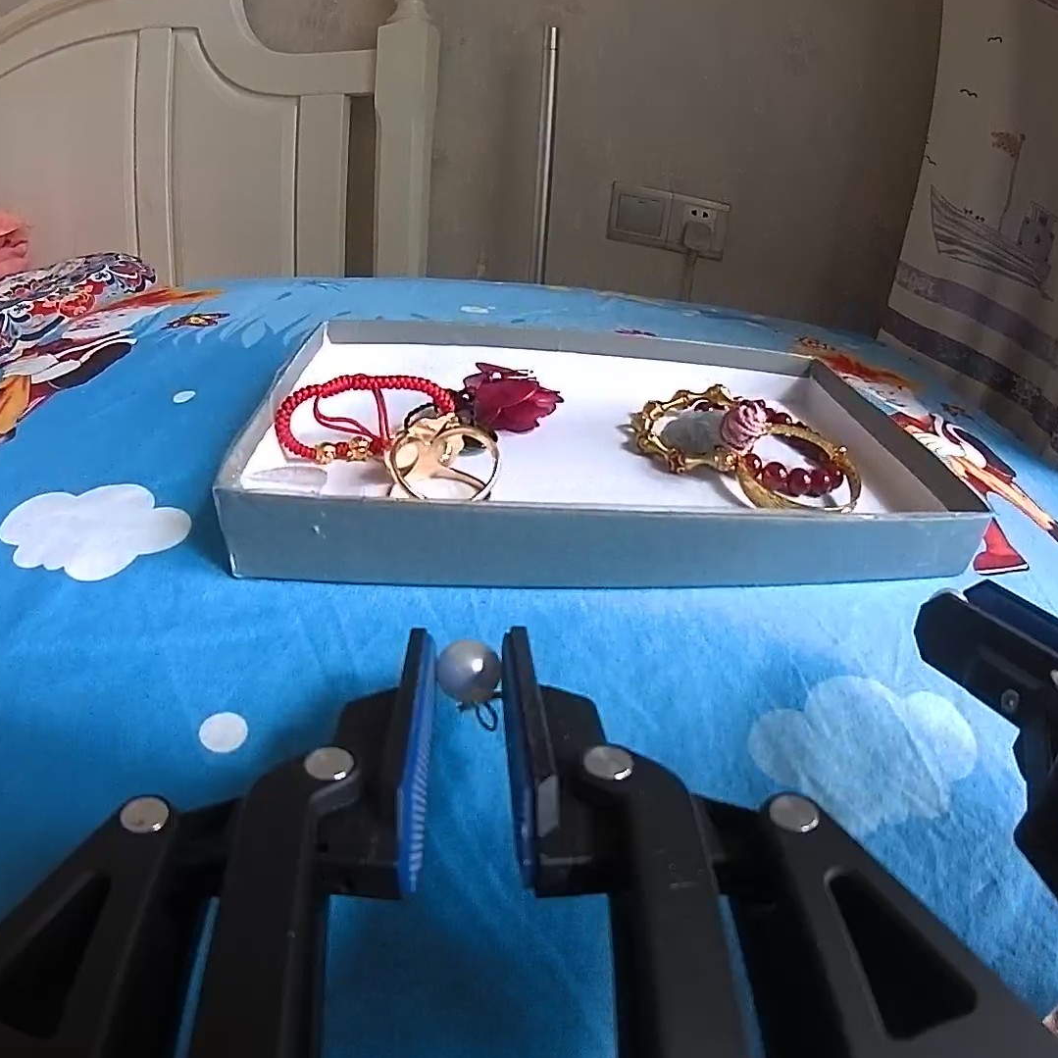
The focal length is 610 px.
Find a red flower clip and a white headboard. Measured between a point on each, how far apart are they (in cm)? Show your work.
Red flower clip: pixel (512, 401), depth ≈ 25.8 cm
White headboard: pixel (125, 109), depth ≈ 74.3 cm
Gap in the image plane ≈ 86.3 cm
Depth gap = 74.3 − 25.8 = 48.5 cm
Distance = √(gap in the image plane² + depth gap²) = √(86.3² + 48.5²) = 99.0 cm
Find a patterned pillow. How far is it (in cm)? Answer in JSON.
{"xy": [0, 322], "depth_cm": 52.2}
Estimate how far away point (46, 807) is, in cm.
10.4
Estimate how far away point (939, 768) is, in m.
0.121
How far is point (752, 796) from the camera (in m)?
0.122
